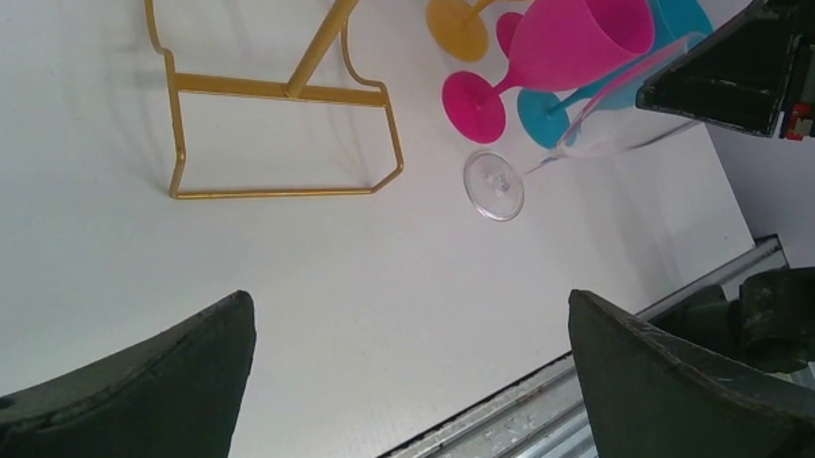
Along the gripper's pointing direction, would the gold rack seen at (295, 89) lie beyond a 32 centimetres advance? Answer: no
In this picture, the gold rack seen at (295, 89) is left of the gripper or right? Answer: Confirmed: left.
